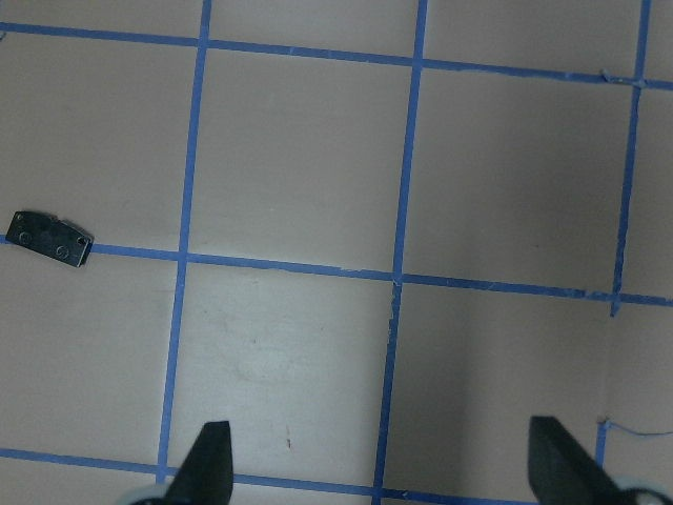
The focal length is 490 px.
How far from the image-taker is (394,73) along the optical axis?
0.542 meters

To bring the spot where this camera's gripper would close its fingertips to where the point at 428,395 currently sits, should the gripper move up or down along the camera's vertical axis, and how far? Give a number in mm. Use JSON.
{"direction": "down", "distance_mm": 98}

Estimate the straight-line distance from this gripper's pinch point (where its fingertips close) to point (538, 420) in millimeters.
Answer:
50

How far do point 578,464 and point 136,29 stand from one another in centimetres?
59.5

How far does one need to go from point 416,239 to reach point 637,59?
12.47 inches

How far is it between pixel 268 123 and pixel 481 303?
12.16 inches

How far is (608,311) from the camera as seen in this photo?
21.22 inches

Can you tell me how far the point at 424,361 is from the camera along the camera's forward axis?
540mm

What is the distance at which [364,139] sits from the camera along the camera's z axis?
54.2cm

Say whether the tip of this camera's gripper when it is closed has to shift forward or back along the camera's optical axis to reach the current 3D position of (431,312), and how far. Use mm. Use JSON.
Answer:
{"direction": "forward", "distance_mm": 380}

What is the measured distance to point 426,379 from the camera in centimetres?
54.0

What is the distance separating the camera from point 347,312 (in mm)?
541

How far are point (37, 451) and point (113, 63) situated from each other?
442mm

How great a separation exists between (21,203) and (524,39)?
58.9 centimetres

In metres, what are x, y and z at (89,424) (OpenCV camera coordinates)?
(-0.278, 0.189, 0.542)

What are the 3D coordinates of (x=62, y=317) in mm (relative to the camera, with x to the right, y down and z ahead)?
(-309, 70, 543)

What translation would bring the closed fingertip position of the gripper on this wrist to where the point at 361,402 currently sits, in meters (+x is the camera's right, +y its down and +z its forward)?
(0.012, 0.106, 0.380)

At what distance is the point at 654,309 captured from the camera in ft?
1.767

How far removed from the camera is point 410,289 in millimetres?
540

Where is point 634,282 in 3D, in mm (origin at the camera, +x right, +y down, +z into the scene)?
(327, 31, 539)

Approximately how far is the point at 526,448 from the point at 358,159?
37.0 cm

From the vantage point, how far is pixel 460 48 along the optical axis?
0.541 m
